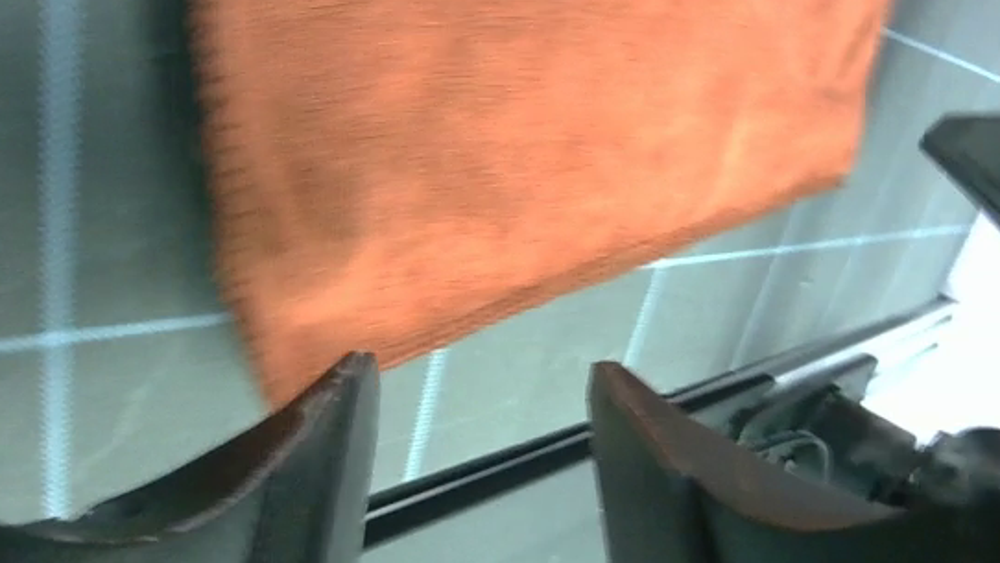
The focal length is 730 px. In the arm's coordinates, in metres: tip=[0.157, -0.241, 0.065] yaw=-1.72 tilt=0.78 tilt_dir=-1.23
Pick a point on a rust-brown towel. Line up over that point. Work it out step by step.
Rust-brown towel: pixel (506, 69)
Spot straight below the gripper: (344, 276)
Gap right in the picture ≈ 0.054 m
Gap up in the picture ≈ 0.043 m
Picture right, in the arm's axes = (cos(yaw), sin(yaw)) = (cos(-1.72), sin(-1.72)) = (-0.149, -0.989)
Picture up, in the arm's axes = (-sin(yaw), cos(yaw)) = (0.989, -0.149)
Move = gap right * picture right + gap up * picture up = 0.054 * (-0.149, -0.989) + 0.043 * (0.989, -0.149) = (0.034, -0.060) m
Target = tip + move = (0.157, -0.241) + (0.034, -0.060) = (0.191, -0.301) m
Length of the move = sqrt(0.034^2 + (-0.060)^2) = 0.069 m
Lined up before the move (within 0.02 m)? 0.069 >= 0.02, so no
